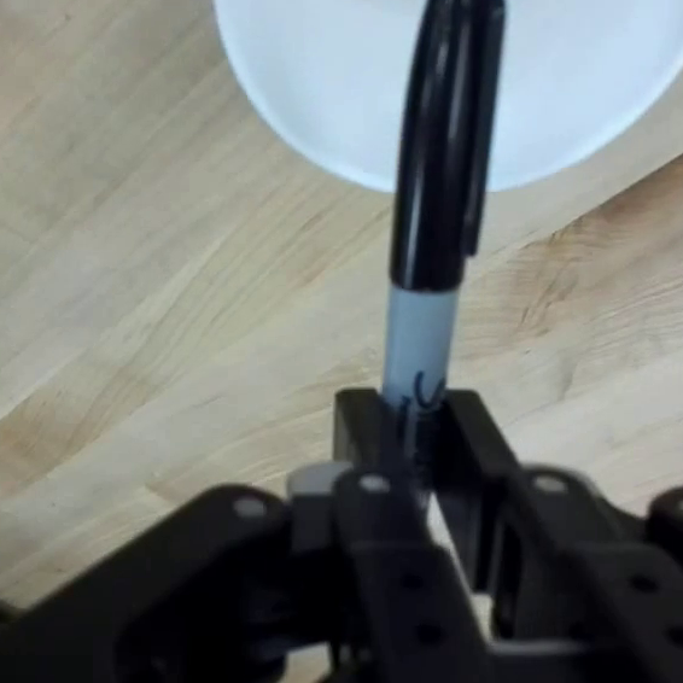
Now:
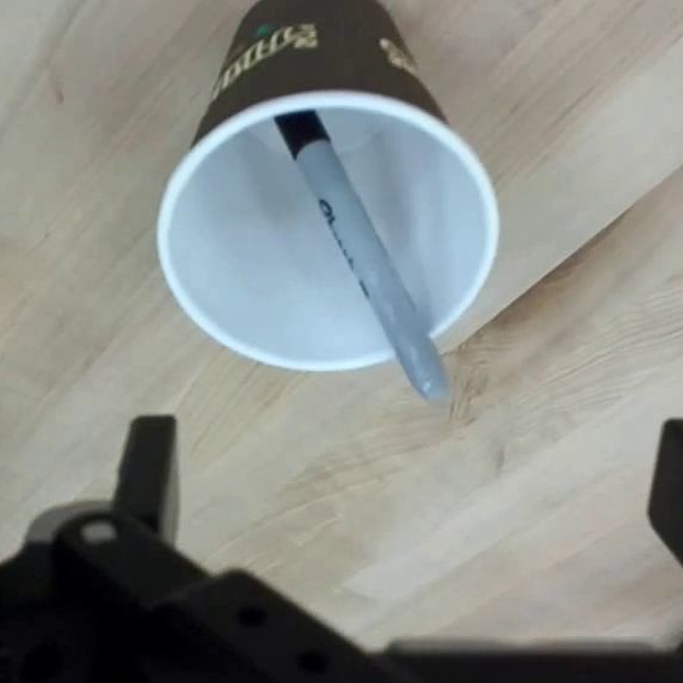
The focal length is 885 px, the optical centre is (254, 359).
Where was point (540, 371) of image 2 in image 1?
[641, 279]
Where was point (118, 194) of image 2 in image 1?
out of view
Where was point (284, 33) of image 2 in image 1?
out of view
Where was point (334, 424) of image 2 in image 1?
[382, 315]
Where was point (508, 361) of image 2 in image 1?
[607, 262]
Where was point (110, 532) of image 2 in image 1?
on the gripper
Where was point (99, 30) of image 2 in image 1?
out of view
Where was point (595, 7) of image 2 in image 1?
out of view
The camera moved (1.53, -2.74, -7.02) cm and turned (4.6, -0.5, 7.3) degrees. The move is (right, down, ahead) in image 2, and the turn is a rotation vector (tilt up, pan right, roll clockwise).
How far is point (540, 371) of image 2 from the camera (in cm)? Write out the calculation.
Match in image 1: (641, 279)
Lens distortion: small
Corrected for the turn = (641, 279) rotated by (-4.6, 0.5, -7.3) degrees = (639, 301)
Disparity in x = 639 - 540 = 99 px
Pixels from centre = 639 - 254 = 385 px
Depth = (focal length * move right - pixels from centre * move ahead) / disparity = (885 * 1.53 - 385 * (-7.02)) / 99 = (1354.05 - (-2702.7)) / 99 = 4056.75 / 99 = 41.0 cm
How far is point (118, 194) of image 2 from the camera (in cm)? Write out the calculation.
Match in image 1: out of view, so can't triangulate
Depth by eye ~ 34.9 cm
